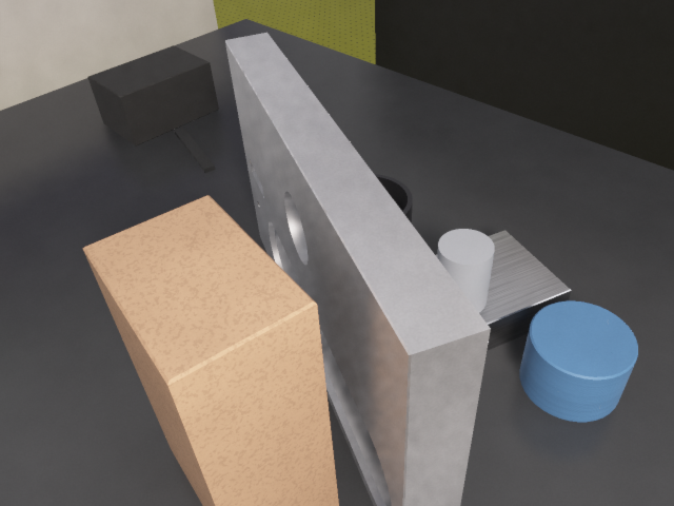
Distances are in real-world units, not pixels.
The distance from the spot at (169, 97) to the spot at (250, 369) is 373mm.
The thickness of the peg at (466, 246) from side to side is 26mm.
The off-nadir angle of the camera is 49°.
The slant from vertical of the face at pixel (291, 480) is 0°.
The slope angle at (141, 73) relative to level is 0°.
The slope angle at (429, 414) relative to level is 90°.
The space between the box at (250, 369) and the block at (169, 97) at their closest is 277mm.
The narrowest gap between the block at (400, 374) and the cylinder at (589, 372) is 67mm.
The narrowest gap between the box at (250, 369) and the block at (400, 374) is 14mm.
